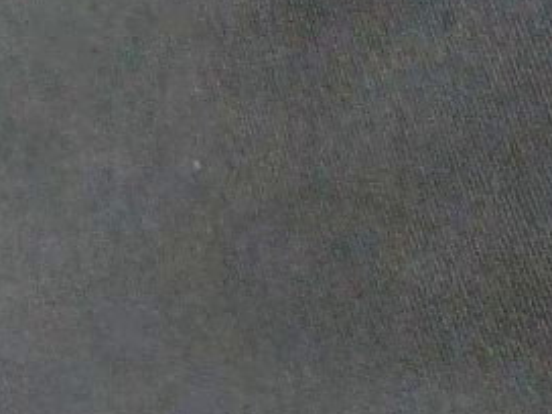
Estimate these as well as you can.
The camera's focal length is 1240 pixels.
The picture puts the spot at pixel [167, 9] at a depth of 0.20m.
The spot at pixel [230, 84] and the spot at pixel [421, 104] sit about 0.03m from each other.
The range from the camera to the spot at pixel [512, 31] is 0.17m.
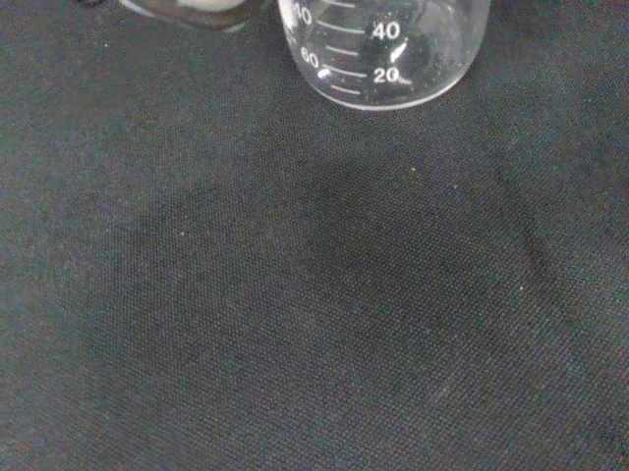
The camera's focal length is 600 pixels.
The picture puts the spot at pixel [82, 207] at a depth of 0.15m.
The spot at pixel [499, 170] and the spot at pixel [110, 59] sit about 0.11m from each other.
The range from the camera to the spot at pixel [270, 405] is 0.12m.
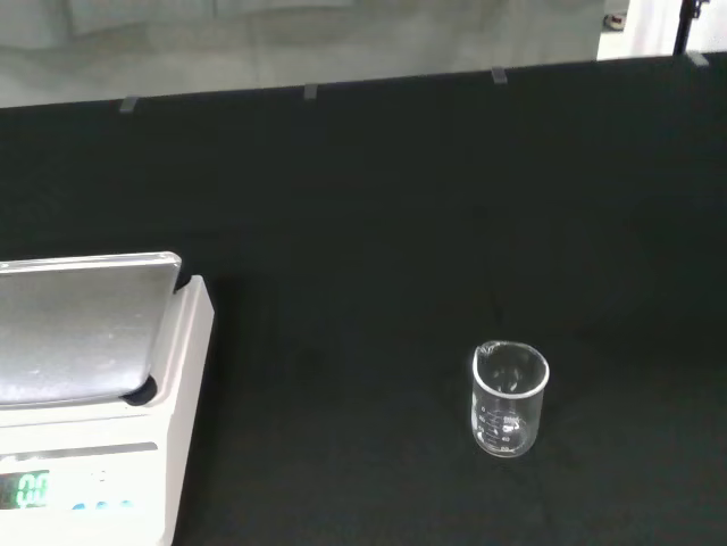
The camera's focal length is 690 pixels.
The picture puts the spot at pixel [632, 100] at a depth of 0.90m.
The spot at pixel [632, 100] and the spot at pixel [103, 371] sit about 0.72m from each other.
The range from the camera to the spot at pixel [159, 25] is 1.01m.
